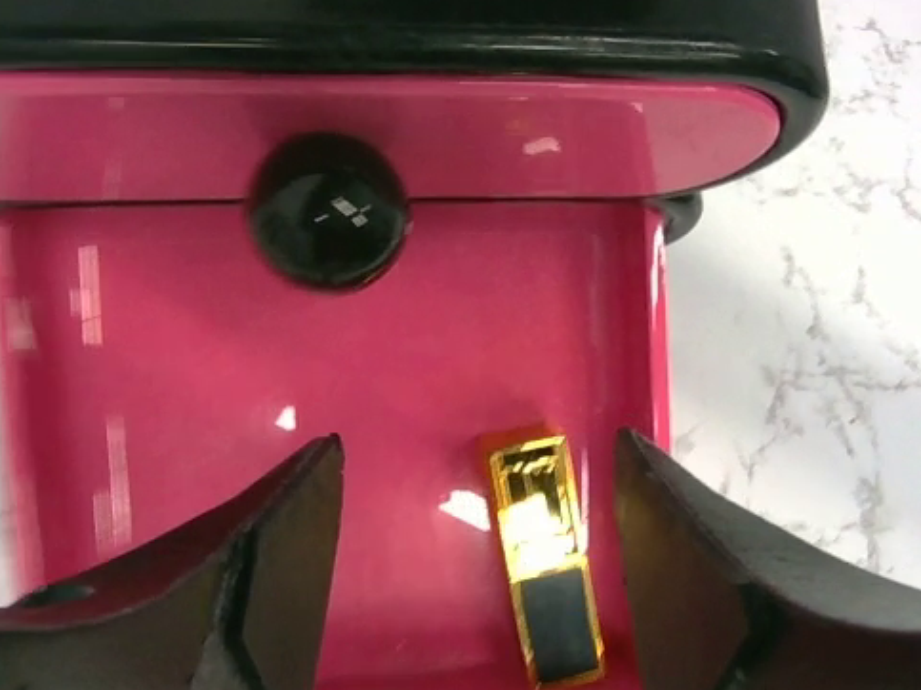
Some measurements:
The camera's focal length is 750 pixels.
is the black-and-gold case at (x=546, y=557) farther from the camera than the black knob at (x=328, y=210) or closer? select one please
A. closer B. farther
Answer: B
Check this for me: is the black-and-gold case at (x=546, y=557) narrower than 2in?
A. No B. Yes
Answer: B
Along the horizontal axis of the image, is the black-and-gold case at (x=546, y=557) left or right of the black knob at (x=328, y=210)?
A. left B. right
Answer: B
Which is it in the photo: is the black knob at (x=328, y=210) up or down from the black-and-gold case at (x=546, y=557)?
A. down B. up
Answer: B
